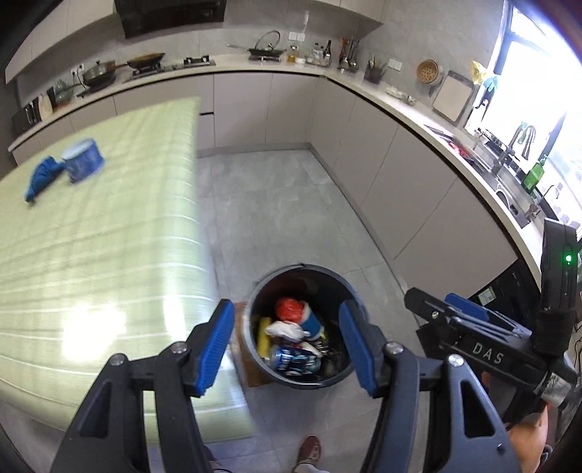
What depth does the camera see the surface at <413, 110> at?
(1) 0.54 meters
(2) 1.07 meters
(3) 2.12 meters
Answer:
(2) 1.07 meters
What is the distance between the camera and the surface at <346, 206>?
(1) 1.01 meters
(2) 4.09 meters
(3) 1.61 meters
(4) 2.57 meters
Answer:
(3) 1.61 meters
By how much does the camera's distance to the surface at <341, 145> exceed its distance to the surface at <219, 343>?
(1) 2.08 meters
(2) 1.40 meters
(3) 3.09 meters
Answer:
(2) 1.40 meters
So how much further back is the surface at <271, 128> than the surface at <421, 276>, then?
(1) 1.08 meters
(2) 0.67 meters
(3) 1.74 meters
(4) 0.42 meters
Answer:
(2) 0.67 meters
What's the range from the camera to the surface at <302, 229>?
(1) 0.67 meters
(2) 0.15 meters
(3) 1.42 meters
(4) 0.32 meters
Answer:
(3) 1.42 meters
